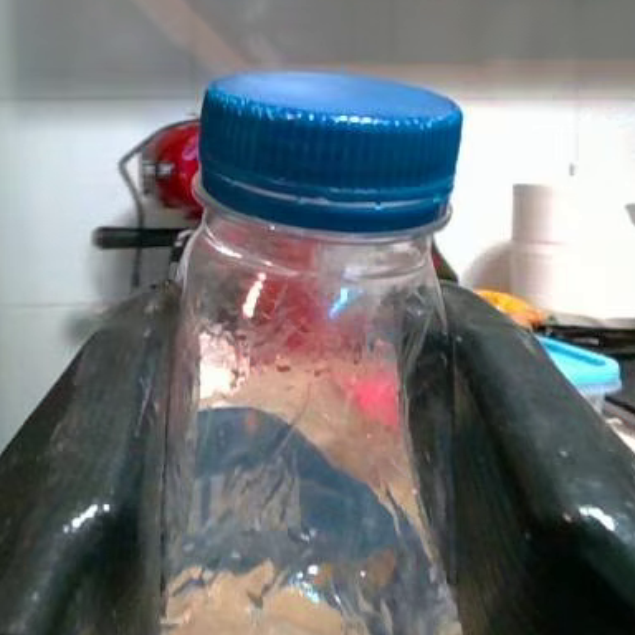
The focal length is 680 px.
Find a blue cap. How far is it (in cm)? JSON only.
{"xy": [328, 146], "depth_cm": 6.9}
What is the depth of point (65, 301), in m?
0.89
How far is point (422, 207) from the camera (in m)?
0.07
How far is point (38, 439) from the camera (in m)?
0.06
